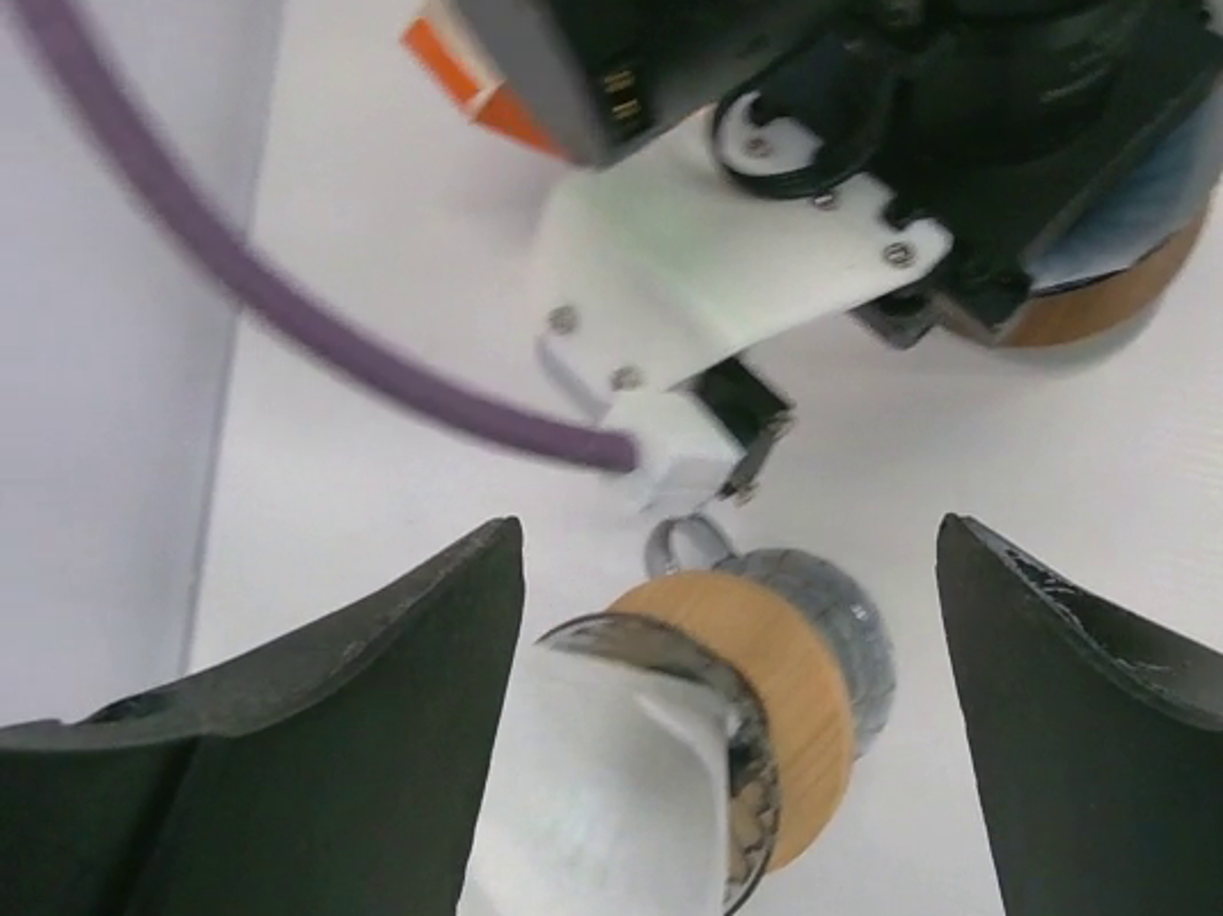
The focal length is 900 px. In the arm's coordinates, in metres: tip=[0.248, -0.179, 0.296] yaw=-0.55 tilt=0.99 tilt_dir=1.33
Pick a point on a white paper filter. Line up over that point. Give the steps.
White paper filter: pixel (601, 820)
Where the gripper would land: (999, 487)
Error right in the picture: about -0.112 m
Error up in the picture: about -0.111 m
Picture right, in the arm's axes = (cos(yaw), sin(yaw)) = (cos(-0.55), sin(-0.55)) = (0.853, -0.523)
Picture up, in the arm's axes = (-sin(yaw), cos(yaw)) = (0.523, 0.853)
Move = error right * picture right + error up * picture up = -0.112 * (0.853, -0.523) + (-0.111) * (0.523, 0.853) = (-0.154, -0.036) m
Target = tip + move = (0.248, -0.179) + (-0.154, -0.036) = (0.094, -0.215) m
Distance to move = sqrt((-0.154)^2 + (-0.036)^2) = 0.158 m
Already lined up (within 0.02 m)? 0.158 >= 0.02, so no
